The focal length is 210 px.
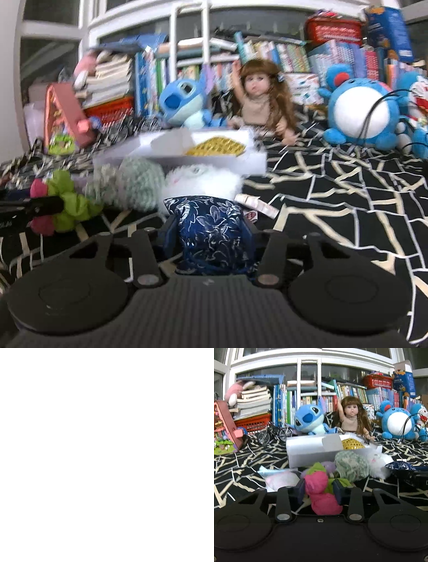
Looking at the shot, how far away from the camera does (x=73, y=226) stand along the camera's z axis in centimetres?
19.3

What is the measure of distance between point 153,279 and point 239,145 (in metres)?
0.353

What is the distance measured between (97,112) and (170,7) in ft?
1.819

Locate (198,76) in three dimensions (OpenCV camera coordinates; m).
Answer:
(-0.051, -0.323, 0.630)

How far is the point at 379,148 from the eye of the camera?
0.380 meters

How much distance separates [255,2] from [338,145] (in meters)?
0.664

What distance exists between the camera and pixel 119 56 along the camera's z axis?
60.3 centimetres

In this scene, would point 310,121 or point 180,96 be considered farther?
point 310,121

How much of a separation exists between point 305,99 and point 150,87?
507 mm

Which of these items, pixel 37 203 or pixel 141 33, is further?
pixel 141 33

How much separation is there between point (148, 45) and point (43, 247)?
847mm

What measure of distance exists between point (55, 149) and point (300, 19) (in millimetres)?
1130

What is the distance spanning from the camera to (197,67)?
61.7 cm

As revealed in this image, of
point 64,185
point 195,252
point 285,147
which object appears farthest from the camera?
point 285,147

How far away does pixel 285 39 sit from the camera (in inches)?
21.92

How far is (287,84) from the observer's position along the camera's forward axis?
480 mm

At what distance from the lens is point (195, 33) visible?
79.5cm

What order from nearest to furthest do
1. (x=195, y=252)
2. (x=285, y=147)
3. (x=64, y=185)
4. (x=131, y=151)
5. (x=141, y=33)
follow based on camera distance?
(x=195, y=252) < (x=64, y=185) < (x=285, y=147) < (x=131, y=151) < (x=141, y=33)

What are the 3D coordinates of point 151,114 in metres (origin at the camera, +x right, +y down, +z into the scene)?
(-0.205, -0.195, 0.644)

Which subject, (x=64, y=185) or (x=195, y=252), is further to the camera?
(x=64, y=185)

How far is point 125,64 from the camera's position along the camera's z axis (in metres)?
0.608

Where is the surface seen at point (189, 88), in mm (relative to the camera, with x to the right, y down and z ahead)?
(-66, -230, 519)

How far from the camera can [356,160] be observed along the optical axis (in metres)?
0.345
